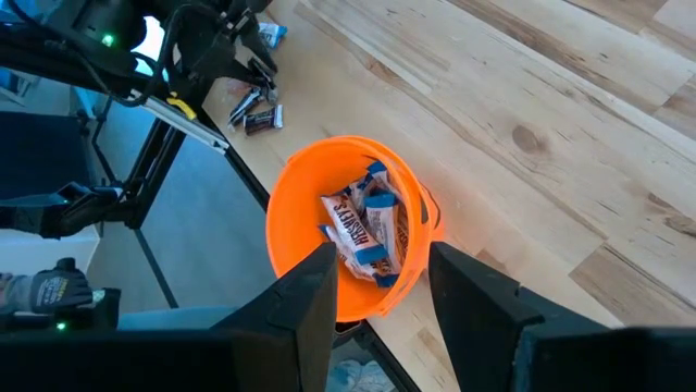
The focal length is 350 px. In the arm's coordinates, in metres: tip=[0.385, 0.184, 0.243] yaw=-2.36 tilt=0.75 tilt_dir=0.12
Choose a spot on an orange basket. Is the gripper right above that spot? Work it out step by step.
Orange basket: pixel (332, 162)
Spot straight below the gripper: (537, 234)
Offset right in the image ≈ -0.157 m
Offset up in the image ≈ 0.066 m
Image right, in the arm's axes = (cos(yaw), sin(yaw)) = (cos(-2.36), sin(-2.36)) = (-0.710, -0.704)
Image up, in the arm's axes = (-sin(yaw), cos(yaw)) = (0.704, -0.710)
Move = offset right × image right + offset up × image up = -0.157 × (-0.710, -0.704) + 0.066 × (0.704, -0.710) = (0.158, 0.064) m
New position = tip + move = (0.385, 0.184) + (0.158, 0.064) = (0.543, 0.248) m
Distance to move = √(0.158² + 0.064²) = 0.170 m
Lined up (within 0.02 m)? 0.170 ≥ 0.02, so no
